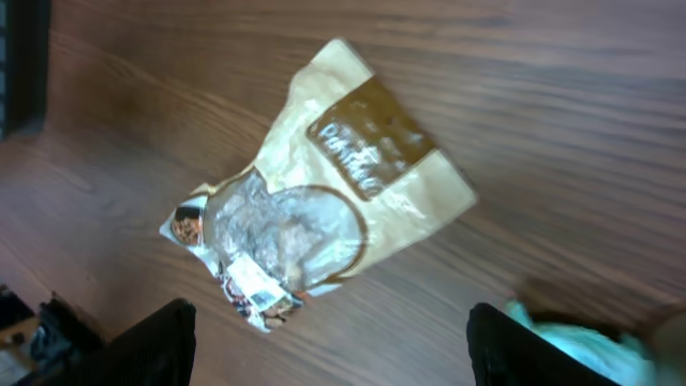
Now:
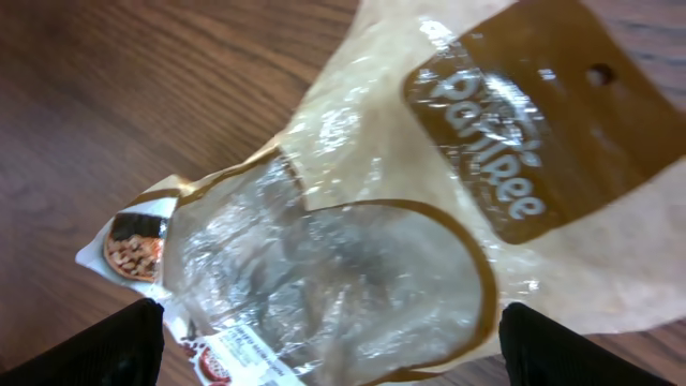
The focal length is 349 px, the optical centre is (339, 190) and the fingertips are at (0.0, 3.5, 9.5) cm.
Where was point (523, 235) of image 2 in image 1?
[369, 196]
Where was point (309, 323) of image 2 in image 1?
[278, 252]
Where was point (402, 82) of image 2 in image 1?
[305, 130]
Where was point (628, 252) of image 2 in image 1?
[413, 199]
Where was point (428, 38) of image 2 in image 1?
[314, 110]
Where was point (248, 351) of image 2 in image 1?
[250, 271]
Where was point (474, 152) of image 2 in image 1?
[341, 159]
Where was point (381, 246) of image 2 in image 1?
[305, 208]
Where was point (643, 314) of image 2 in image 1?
[424, 229]
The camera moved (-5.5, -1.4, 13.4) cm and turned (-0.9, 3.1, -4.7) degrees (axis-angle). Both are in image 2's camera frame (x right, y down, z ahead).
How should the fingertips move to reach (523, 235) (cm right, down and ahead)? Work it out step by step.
Same point in image 1: (369, 196)
Lens distortion: small
With the camera's turn undone = (369, 196) rotated by (0.9, -3.1, 4.7) degrees = (350, 192)
Disparity in x = 350 - 523 = -173 px
Pixels from centre = 350 - 339 = 11 px
Depth = (focal length * move right - pixels from centre * move ahead) / disparity = (349 * (-5.5) - 11 * 13.4) / (-173) = (-1919.5 - 147.4) / (-173) = -2066.9 / (-173) = 11.9 cm
Right of the camera = (x - centre x) * depth / focal length = (523 - 339) * 11.9 / 349 = 6.3 cm
Down from the camera = (y - centre y) * depth / focal length = (235 - 190) * 11.9 / 349 = 1.5 cm
From the fingertips = (right, down, depth) - fingertips = (6.3, 1.5, 11.9) - (0.0, 3.5, 9.5) = (6.3, -2.0, 2.4) cm
Between the fingers? no
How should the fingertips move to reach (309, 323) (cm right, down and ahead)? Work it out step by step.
Same point in image 1: (278, 252)
Lens distortion: small
With the camera's turn undone = (278, 252) rotated by (0.9, -3.1, 4.7) degrees = (254, 241)
Disparity in y = 241 - 323 = -82 px
Pixels from centre = 241 - 190 = 51 px
Depth = (focal length * move down - pixels from centre * move ahead) / disparity = (349 * (-1.4) - 51 * 13.4) / (-82) = (-488.6 - 683.4) / (-82) = -1172 / (-82) = 14.3 cm
Right of the camera = (x - centre x) * depth / focal length = (309 - 339) * 14.3 / 349 = -1.2 cm
Down from the camera = (y - centre y) * depth / focal length = (323 - 190) * 14.3 / 349 = 5.4 cm
From the fingertips = (right, down, depth) - fingertips = (-1.2, 5.4, 14.3) - (0.0, 3.5, 9.5) = (-1.2, 1.9, 4.8) cm
Between the fingers? no
